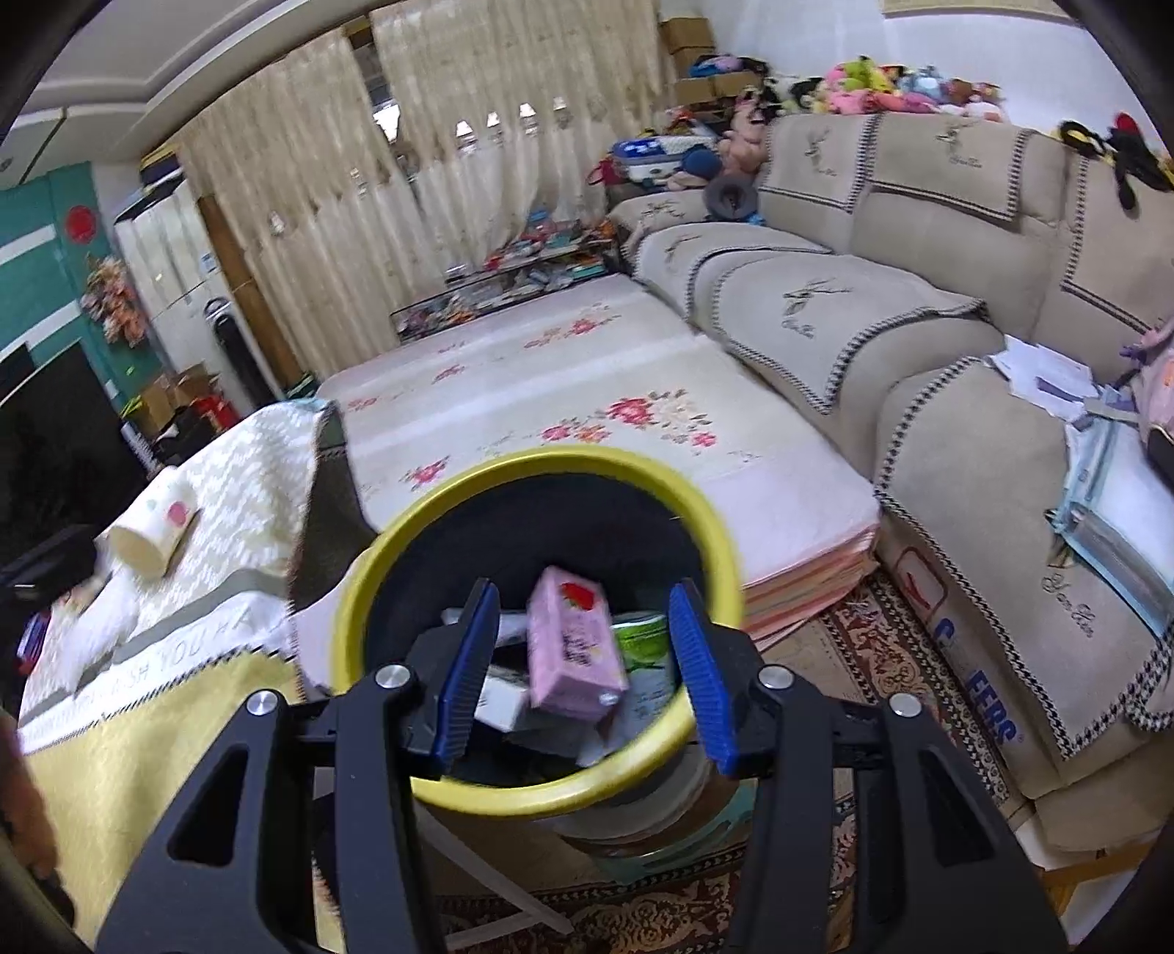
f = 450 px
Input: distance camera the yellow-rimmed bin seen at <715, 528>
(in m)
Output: 0.220m
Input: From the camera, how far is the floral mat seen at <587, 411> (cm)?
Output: 123.4cm
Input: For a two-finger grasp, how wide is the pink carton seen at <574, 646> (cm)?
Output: 6.2cm
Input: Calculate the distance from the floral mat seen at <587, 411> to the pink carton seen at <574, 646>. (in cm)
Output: 99.6cm
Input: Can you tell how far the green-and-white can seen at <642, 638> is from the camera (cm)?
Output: 31.9cm
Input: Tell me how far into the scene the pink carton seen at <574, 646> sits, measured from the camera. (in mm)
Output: 284mm
